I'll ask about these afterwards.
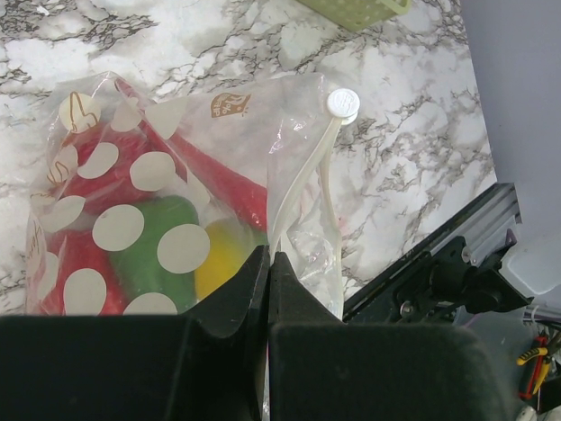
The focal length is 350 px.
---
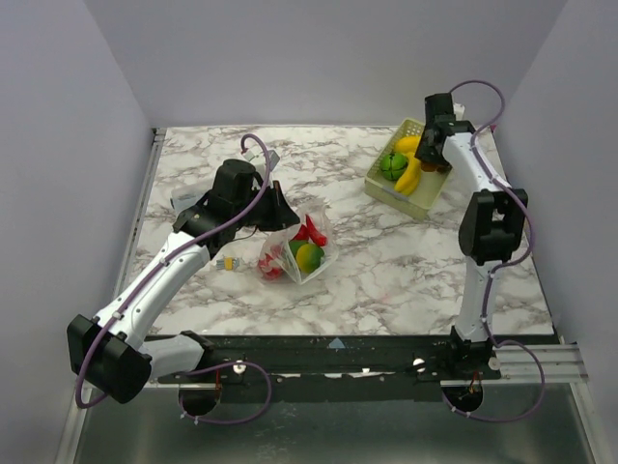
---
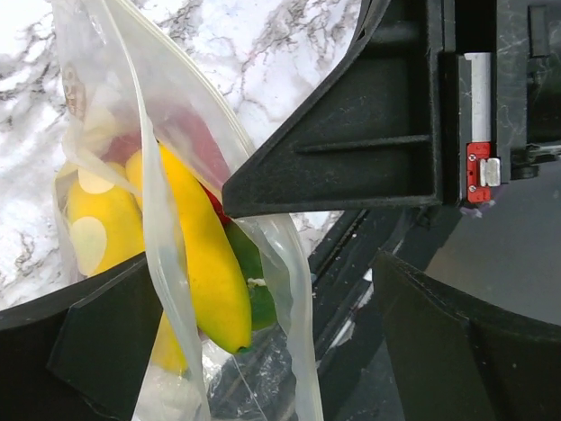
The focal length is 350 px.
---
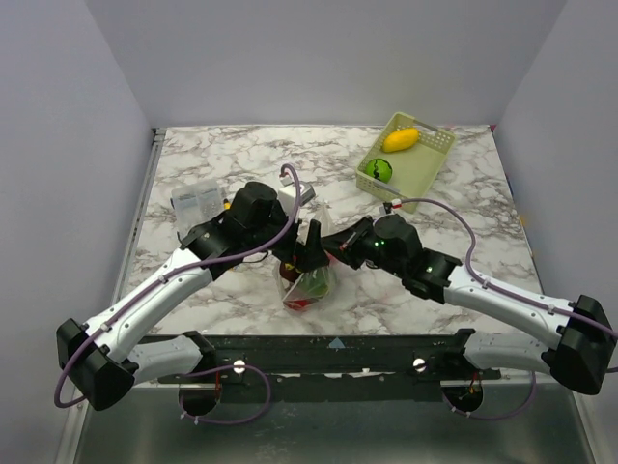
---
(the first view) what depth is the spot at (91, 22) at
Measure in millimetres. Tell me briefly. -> Roughly 309 millimeters from the viewpoint.
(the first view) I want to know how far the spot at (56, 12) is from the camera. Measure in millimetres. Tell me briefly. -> 295 millimeters, roughly.
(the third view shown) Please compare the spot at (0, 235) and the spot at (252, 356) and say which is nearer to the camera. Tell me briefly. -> Should be the spot at (0, 235).
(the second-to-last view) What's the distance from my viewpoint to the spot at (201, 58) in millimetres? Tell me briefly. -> Around 358 millimeters.
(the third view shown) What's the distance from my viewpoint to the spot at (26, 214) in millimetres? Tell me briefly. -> It's 289 millimeters away.
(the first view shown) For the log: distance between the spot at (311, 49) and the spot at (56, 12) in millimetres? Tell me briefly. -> Around 270 millimeters, point to point.
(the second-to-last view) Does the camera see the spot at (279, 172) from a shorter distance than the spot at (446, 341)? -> No.
